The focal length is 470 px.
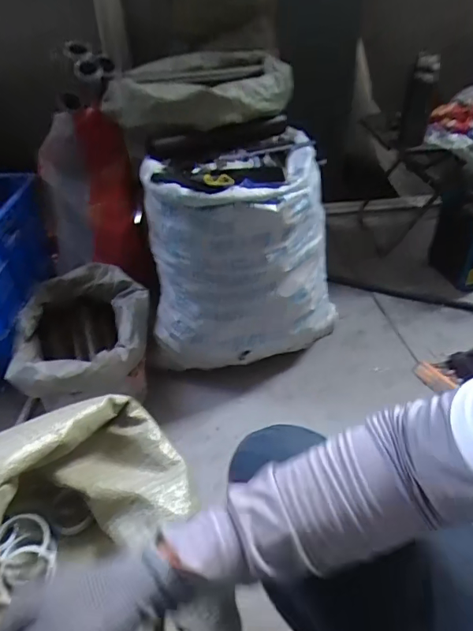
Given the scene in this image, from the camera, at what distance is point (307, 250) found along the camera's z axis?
39.99 inches

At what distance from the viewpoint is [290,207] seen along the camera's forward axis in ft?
3.002

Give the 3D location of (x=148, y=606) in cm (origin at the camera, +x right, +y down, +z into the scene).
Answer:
(-6.0, 20.0, 32.2)

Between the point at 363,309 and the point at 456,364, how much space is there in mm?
537

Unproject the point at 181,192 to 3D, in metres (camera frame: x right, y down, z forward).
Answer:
(-0.105, -0.237, 0.899)

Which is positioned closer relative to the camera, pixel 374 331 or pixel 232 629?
pixel 232 629

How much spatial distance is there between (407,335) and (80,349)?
0.867m

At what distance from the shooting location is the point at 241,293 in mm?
1000

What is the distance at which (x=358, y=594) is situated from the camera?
42.4 centimetres

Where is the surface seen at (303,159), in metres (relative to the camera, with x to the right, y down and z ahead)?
(0.137, -0.321, 0.962)

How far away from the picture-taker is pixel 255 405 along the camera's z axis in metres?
1.112

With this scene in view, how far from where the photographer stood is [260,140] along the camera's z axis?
3.495 ft

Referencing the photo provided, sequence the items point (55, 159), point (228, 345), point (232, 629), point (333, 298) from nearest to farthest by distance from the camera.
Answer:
1. point (232, 629)
2. point (228, 345)
3. point (55, 159)
4. point (333, 298)

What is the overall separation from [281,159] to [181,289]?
1.158 feet

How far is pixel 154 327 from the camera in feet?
3.778

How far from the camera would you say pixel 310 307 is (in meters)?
1.106

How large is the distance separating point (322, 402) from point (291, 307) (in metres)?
0.261

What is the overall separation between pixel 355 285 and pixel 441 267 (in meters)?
0.305

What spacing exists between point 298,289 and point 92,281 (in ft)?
1.834

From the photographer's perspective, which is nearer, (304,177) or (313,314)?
(304,177)

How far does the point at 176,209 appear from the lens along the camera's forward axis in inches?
36.77

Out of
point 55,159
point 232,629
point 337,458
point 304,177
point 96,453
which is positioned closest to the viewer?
point 337,458

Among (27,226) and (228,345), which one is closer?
(228,345)
